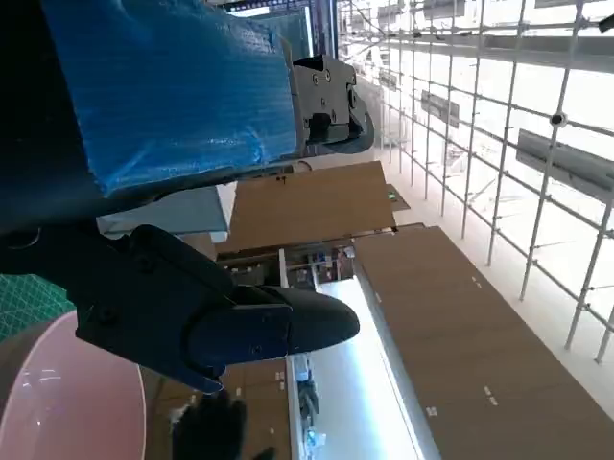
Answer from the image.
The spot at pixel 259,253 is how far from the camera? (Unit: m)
Approx. 3.280 metres.

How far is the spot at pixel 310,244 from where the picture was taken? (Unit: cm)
Approx. 328.2 centimetres.

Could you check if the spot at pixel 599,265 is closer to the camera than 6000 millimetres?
Yes.

